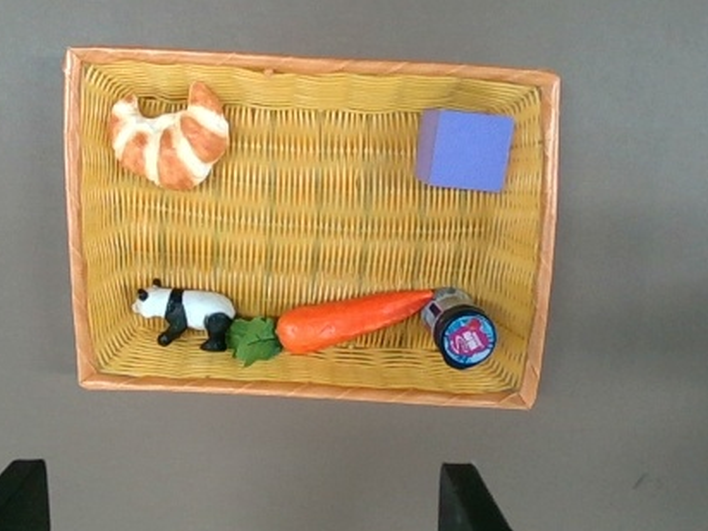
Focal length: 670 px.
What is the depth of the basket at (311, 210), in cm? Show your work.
Real size ~ 39.8 cm
Opposite edges: (69, 216), (551, 238)
Apparent size = sqrt((551 - 69)**2 + (238 - 216)**2) = 483 px
Distance = focal length * real size / apparent size = 670 * 39.8 / 483 = 55.2 cm
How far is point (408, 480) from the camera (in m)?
0.653
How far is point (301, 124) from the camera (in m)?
0.593
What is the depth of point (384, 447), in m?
0.647
